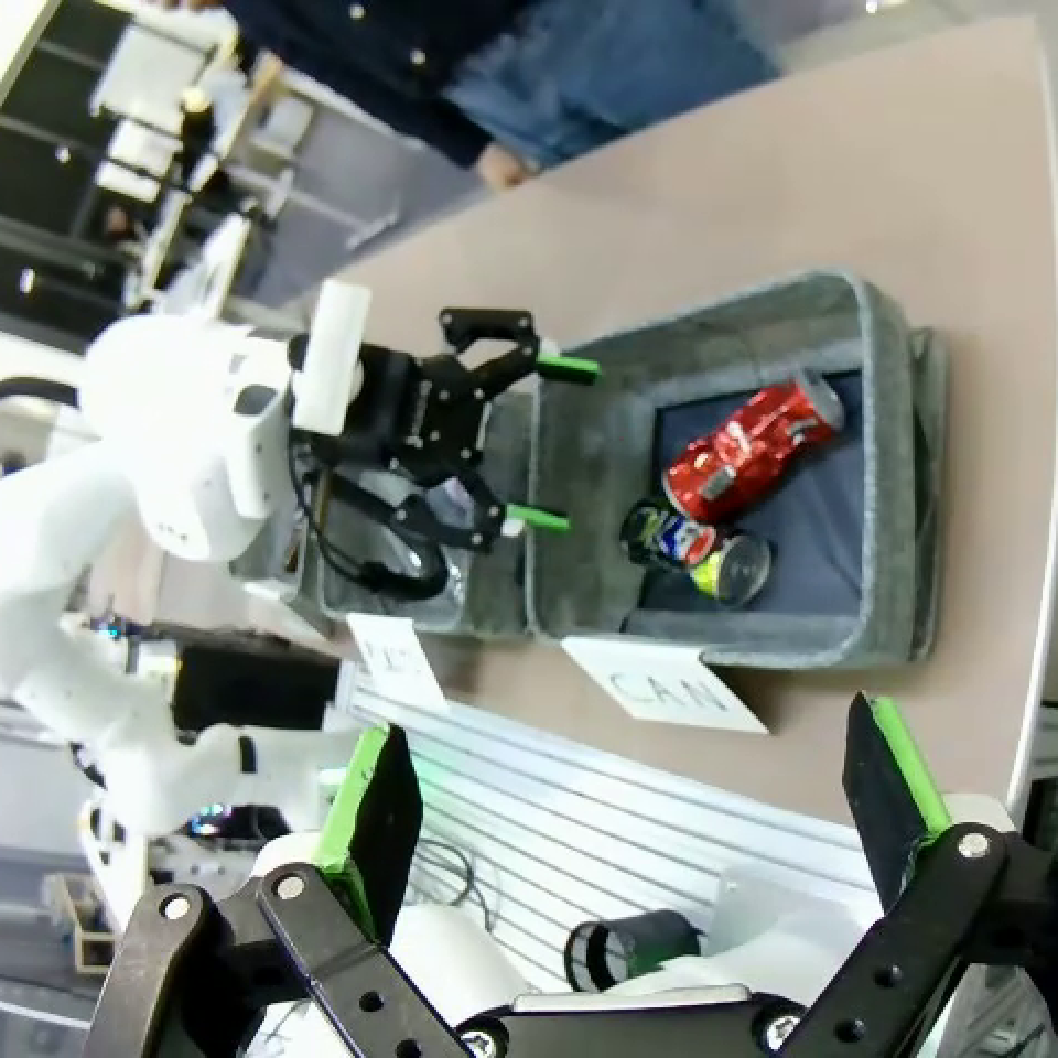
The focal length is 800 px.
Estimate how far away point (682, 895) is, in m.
0.645
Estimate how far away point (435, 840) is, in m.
0.887
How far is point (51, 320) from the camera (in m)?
3.648
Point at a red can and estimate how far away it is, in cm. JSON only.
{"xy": [730, 468], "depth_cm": 54.1}
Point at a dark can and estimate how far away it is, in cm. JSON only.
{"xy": [726, 563], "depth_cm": 53.7}
